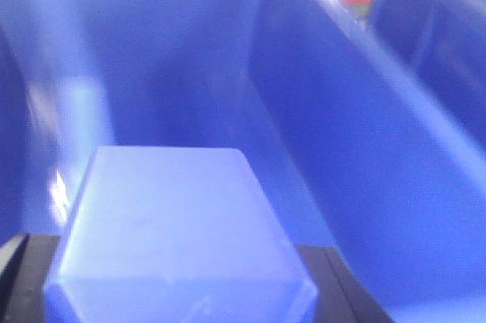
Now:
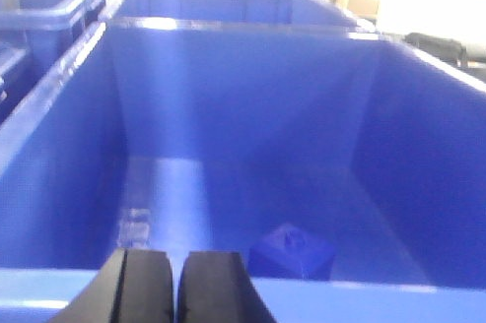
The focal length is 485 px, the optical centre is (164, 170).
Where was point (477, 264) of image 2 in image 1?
[341, 187]
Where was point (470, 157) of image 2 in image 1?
[337, 91]
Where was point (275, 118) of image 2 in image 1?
[171, 32]
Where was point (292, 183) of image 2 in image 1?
[193, 98]
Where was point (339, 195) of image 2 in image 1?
[236, 106]
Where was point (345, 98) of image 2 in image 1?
[236, 6]
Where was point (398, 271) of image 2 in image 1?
[283, 185]
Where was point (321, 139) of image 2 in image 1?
[217, 47]
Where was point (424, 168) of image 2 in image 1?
[303, 91]
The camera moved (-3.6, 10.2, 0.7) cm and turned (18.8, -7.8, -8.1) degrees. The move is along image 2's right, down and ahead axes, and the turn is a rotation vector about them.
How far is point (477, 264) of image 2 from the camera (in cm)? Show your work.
In image 1: (341, 187)
Lens distortion: small
Corrected for the turn = (341, 187) rotated by (-18.8, 7.8, 8.1) degrees = (422, 396)
Disparity in y = 396 − 264 = 132 px
Pixels from centre = 396 − 170 = 226 px
Depth = (focal length × move down − pixels from centre × move ahead) ÷ disparity = (485 × 10.2 − 226 × 0.7) ÷ 132 = (4947 − 158.2) ÷ 132 = 4788.8 ÷ 132 = 36.3 cm
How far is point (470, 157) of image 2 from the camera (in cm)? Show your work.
In image 1: (337, 91)
Lens distortion: small
Corrected for the turn = (337, 91) rotated by (-18.8, 7.8, 8.1) degrees = (417, 284)
Disparity in y = 284 − 157 = 127 px
Pixels from centre = 284 − 170 = 114 px
Depth = (focal length × move down − pixels from centre × move ahead) ÷ disparity = (485 × 10.2 − 114 × 0.7) ÷ 127 = (4947 − 79.8) ÷ 127 = 4867.2 ÷ 127 = 38.3 cm
